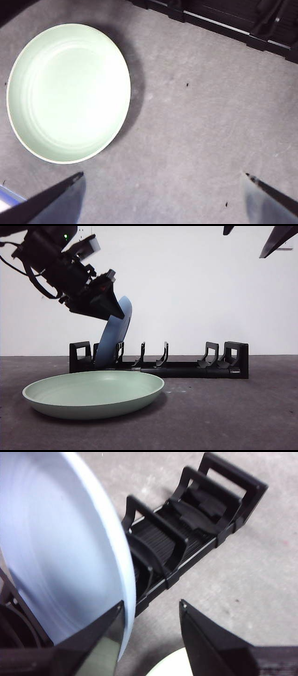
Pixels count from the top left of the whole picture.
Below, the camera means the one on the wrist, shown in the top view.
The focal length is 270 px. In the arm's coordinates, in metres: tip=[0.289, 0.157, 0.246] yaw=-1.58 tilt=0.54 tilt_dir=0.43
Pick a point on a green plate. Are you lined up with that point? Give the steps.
Green plate: pixel (68, 91)
Spot straight below the gripper: (209, 165)
Offset right in the image: about -0.215 m
Offset up in the image: about 0.108 m
Image right, in the arm's axes = (cos(yaw), sin(yaw)) = (cos(-1.58), sin(-1.58)) = (-0.009, -1.000)
Image up, in the arm's axes = (-sin(yaw), cos(yaw)) = (1.000, -0.009)
Move = offset right * image right + offset up * image up = -0.215 * (-0.009, -1.000) + 0.108 * (1.000, -0.009) = (0.110, 0.214) m
Target = tip + move = (0.289, 0.157) + (0.110, 0.214) = (0.399, 0.371) m
Distance to move = sqrt(0.110^2 + 0.214^2) = 0.241 m
Lined up (within 0.02 m)? 0.241 >= 0.02, so no
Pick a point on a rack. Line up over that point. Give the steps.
Rack: pixel (254, 13)
Spot straight below the gripper: (209, 165)
Offset right in the image: about 0.057 m
Offset up in the image: about 0.194 m
Image right, in the arm's axes = (cos(yaw), sin(yaw)) = (cos(-1.58), sin(-1.58)) = (-0.009, -1.000)
Image up, in the arm's axes = (-sin(yaw), cos(yaw)) = (1.000, -0.009)
Move = offset right * image right + offset up * image up = 0.057 * (-0.009, -1.000) + 0.194 * (1.000, -0.009) = (0.193, -0.059) m
Target = tip + move = (0.289, 0.157) + (0.193, -0.059) = (0.482, 0.098) m
Distance to move = sqrt(0.193^2 + (-0.059)^2) = 0.202 m
Lined up to begin with (within 0.02 m)? 0.202 >= 0.02, so no
